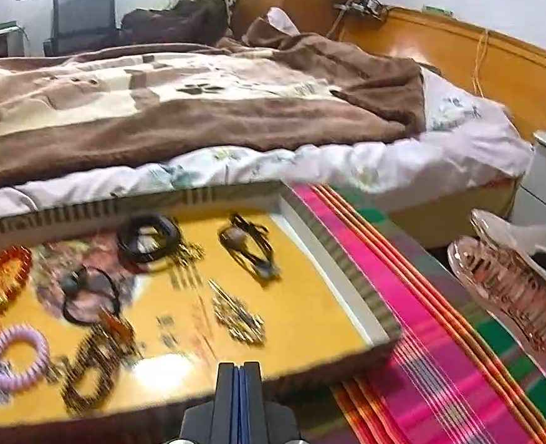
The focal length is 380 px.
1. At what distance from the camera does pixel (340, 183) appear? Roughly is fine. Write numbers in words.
Sixty-nine centimetres
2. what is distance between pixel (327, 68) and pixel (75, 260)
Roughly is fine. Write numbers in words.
One hundred forty centimetres
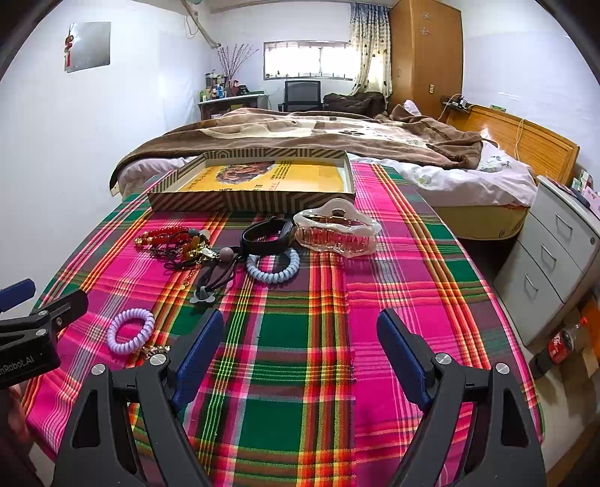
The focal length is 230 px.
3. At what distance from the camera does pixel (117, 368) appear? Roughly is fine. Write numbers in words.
Thirteen centimetres
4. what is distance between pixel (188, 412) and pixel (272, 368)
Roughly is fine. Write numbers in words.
Seven centimetres
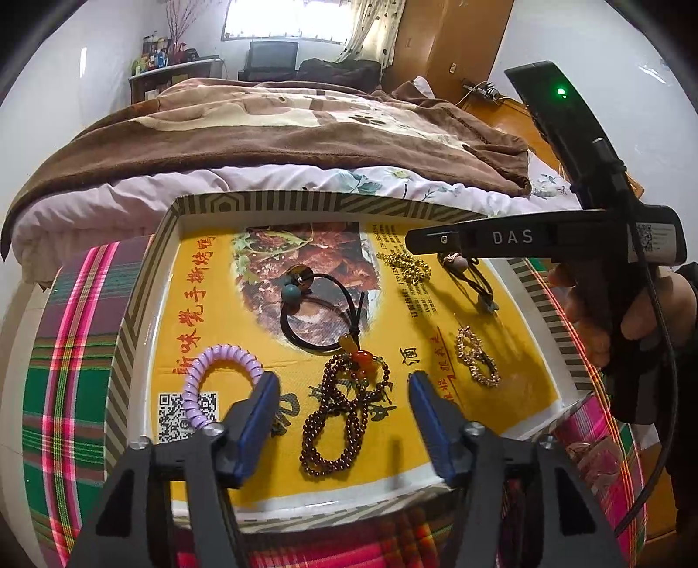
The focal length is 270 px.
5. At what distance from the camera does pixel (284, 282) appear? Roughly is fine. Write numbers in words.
Nineteen centimetres
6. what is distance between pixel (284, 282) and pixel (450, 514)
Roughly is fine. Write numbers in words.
Nineteen centimetres
